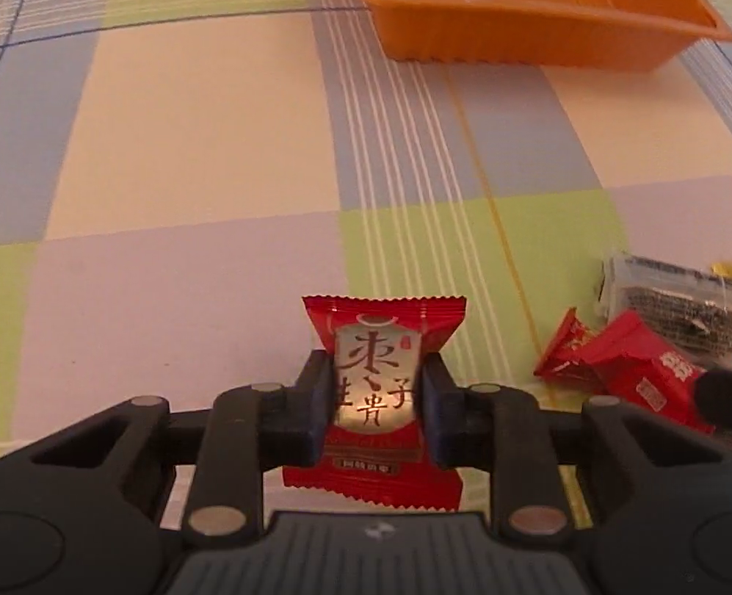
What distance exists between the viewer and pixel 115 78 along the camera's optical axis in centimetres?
28.6

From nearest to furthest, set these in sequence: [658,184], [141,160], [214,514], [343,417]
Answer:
[214,514] → [343,417] → [141,160] → [658,184]

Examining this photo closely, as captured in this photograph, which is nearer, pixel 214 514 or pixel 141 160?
pixel 214 514

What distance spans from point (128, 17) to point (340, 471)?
33.1cm

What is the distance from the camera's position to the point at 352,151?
274 mm

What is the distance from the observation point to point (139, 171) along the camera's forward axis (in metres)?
0.26

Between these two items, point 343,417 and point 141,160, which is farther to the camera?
point 141,160

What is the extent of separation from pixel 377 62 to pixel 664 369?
239 millimetres

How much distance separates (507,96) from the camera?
31.0cm

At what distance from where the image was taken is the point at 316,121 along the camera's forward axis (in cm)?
28.3

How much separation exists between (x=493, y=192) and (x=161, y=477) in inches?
8.90

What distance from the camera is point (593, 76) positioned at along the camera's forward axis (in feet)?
1.09

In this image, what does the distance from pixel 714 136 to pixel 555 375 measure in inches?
9.70

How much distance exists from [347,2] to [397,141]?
0.14 m

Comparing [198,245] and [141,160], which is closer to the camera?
[198,245]

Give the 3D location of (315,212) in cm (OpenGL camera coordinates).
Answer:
(-2.4, 3.9, -25.4)

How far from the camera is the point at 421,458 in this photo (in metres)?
0.14

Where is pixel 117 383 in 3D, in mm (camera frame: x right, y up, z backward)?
(-99, -37, -204)

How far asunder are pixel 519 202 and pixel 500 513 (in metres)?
0.23

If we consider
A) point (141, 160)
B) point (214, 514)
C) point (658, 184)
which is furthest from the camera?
point (658, 184)

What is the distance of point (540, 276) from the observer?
0.25 m

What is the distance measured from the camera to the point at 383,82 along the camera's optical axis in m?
0.30

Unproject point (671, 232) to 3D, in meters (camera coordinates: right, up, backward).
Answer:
(0.170, 0.032, -0.271)
